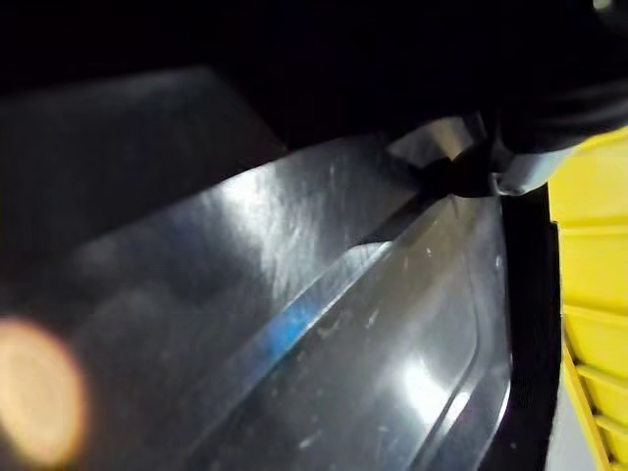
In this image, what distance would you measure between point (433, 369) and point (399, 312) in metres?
0.025

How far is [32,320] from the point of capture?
0.136ft

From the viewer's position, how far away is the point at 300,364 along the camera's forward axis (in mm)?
65

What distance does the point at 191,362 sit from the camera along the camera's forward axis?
5.3cm

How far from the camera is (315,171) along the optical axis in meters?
0.065

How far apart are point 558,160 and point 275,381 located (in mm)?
65

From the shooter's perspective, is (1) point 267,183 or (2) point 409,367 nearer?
(1) point 267,183

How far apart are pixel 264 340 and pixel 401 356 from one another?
42mm

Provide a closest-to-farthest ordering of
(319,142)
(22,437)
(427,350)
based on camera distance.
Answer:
1. (22,437)
2. (319,142)
3. (427,350)

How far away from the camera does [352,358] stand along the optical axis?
0.242ft

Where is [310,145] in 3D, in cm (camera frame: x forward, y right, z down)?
(6.4, -0.2, -2.3)

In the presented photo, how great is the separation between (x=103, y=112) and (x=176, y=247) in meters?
0.022

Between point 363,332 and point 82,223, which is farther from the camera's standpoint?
point 363,332

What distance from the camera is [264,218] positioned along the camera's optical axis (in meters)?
0.059

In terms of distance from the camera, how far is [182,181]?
5.0 cm

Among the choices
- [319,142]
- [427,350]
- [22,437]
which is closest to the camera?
[22,437]

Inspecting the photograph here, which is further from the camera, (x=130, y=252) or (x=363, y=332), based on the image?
(x=363, y=332)

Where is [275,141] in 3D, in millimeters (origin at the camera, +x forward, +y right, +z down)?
(60, -9, -22)

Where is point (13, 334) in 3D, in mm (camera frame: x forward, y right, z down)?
(40, -41, 11)

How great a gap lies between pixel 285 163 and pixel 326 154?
1.0 centimetres

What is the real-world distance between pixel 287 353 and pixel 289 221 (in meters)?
0.027

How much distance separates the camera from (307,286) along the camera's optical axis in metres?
0.065

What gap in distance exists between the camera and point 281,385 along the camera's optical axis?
6.2 cm
